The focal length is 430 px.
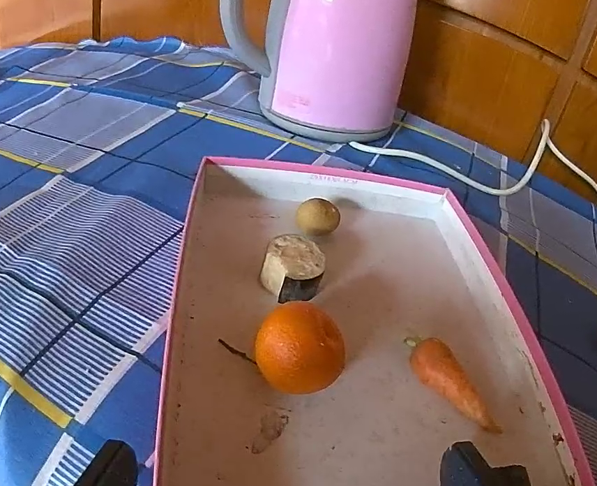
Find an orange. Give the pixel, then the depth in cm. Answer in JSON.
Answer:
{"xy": [299, 348], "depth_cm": 16.7}

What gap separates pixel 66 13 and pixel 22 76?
26.2 centimetres

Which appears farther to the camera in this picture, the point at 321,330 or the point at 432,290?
the point at 432,290

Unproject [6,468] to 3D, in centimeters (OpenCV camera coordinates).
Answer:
(-13.0, 9.2, 13.7)

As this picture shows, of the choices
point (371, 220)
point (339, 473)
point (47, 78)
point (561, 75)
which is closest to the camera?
point (339, 473)

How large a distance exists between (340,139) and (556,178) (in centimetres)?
31.3

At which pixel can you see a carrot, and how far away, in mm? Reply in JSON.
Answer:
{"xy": [448, 380], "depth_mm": 190}

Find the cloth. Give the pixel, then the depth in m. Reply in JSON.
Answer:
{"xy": [11, 229], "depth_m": 0.248}

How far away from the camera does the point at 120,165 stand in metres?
0.332

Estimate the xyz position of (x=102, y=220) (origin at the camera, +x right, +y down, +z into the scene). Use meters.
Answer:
(-0.128, -0.019, 0.263)

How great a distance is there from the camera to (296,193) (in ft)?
1.015

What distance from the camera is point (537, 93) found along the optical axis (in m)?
0.471

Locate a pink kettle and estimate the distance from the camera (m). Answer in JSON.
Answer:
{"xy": [336, 27], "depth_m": 0.352}

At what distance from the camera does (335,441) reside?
0.171 meters

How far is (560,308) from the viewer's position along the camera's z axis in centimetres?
29.2

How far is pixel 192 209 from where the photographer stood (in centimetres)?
23.8

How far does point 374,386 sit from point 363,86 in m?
0.291

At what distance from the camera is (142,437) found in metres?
0.156

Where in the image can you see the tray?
[172, 397]

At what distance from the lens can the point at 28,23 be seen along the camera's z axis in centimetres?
71.5

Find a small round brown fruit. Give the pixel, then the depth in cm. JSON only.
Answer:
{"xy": [317, 215], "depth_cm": 27.1}

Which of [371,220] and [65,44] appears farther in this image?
[65,44]

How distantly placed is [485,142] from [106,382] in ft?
1.751
